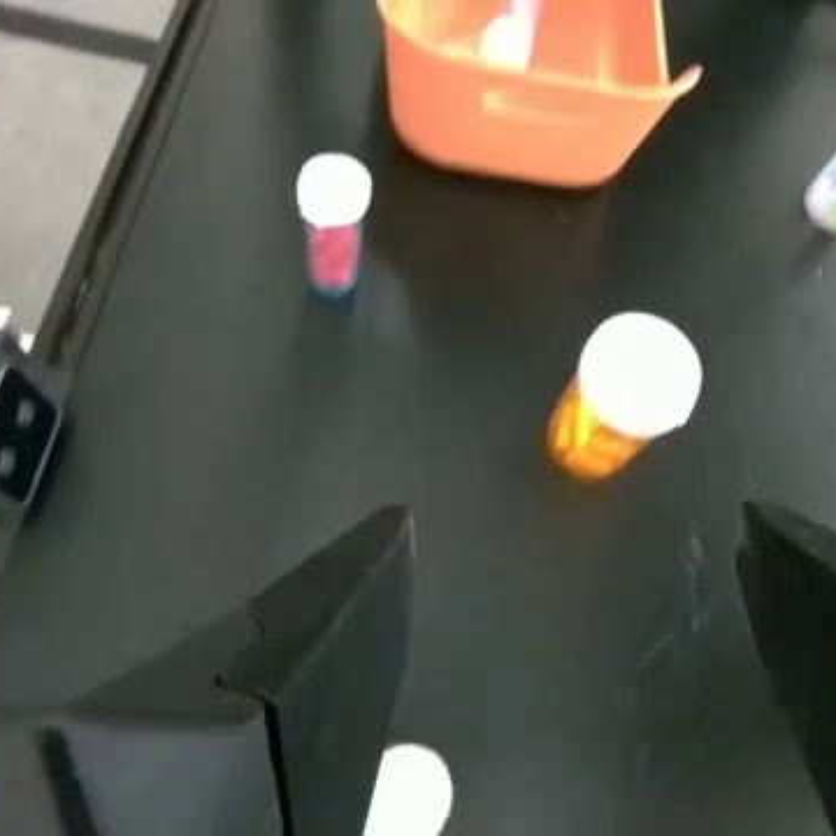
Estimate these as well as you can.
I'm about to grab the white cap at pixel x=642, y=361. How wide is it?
4.5 cm.
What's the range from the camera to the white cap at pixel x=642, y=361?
27.5 cm.
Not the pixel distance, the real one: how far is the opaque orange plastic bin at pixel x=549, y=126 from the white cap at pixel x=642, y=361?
12.9 cm.
